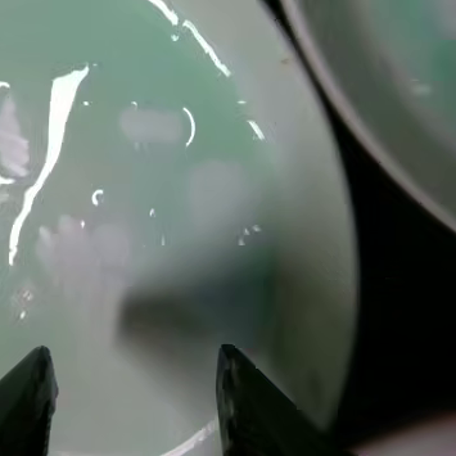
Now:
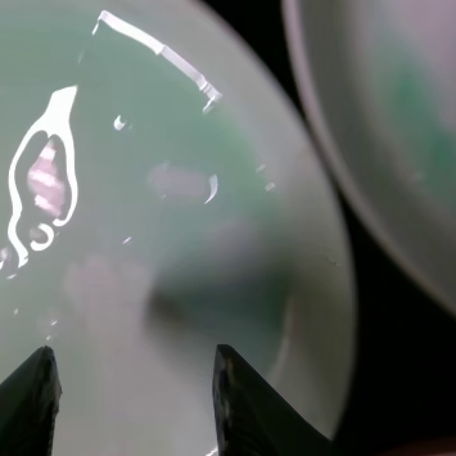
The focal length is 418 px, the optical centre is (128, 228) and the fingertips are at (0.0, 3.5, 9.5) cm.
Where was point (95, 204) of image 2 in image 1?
[66, 161]
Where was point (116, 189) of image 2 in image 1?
[87, 142]
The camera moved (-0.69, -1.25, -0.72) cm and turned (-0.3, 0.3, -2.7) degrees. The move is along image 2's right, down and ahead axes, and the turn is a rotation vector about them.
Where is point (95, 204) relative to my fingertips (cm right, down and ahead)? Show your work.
Same point in image 1: (66, 161)
Lens distortion: small
Corrected for the turn = (66, 161) rotated by (0.3, -0.3, 2.7) degrees = (67, 156)
Disparity in y = 156 - 204 = -48 px
Pixels from centre = 156 - 228 = -72 px
Depth = (focal length * move down - pixels from centre * move ahead) / disparity = (418 * (-1.25) - (-72) * (-0.72)) / (-48) = (-522.5 - 51.84) / (-48) = -574.34 / (-48) = 12.0 cm
Right of the camera = (x - centre x) * depth / focal length = (95 - 128) * 12.0 / 418 = -0.9 cm
Down from the camera = (y - centre y) * depth / focal length = (204 - 228) * 12.0 / 418 = -0.7 cm
From the fingertips = (right, down, depth) - fingertips = (-0.9, -0.7, 12.0) - (0.0, 3.5, 9.5) = (-0.9, -4.2, 2.5) cm
Would the fingertips close on that exact spot? no
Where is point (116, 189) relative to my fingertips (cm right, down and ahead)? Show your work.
Same point in image 1: (87, 142)
Lens distortion: small
Corrected for the turn = (87, 142) rotated by (0.3, -0.3, 2.7) degrees = (89, 138)
Disparity in y = 138 - 189 = -51 px
Pixels from centre = 138 - 228 = -90 px
Depth = (focal length * move down - pixels from centre * move ahead) / disparity = (418 * (-1.25) - (-90) * (-0.72)) / (-51) = (-522.5 - 64.8) / (-51) = -587.3 / (-51) = 11.5 cm
Right of the camera = (x - centre x) * depth / focal length = (116 - 128) * 11.5 / 418 = -0.3 cm
Down from the camera = (y - centre y) * depth / focal length = (189 - 228) * 11.5 / 418 = -1.1 cm
From the fingertips = (right, down, depth) - fingertips = (-0.3, -1.1, 11.5) - (0.0, 3.5, 9.5) = (-0.3, -4.6, 2.0) cm
Would the fingertips close on that exact spot? no
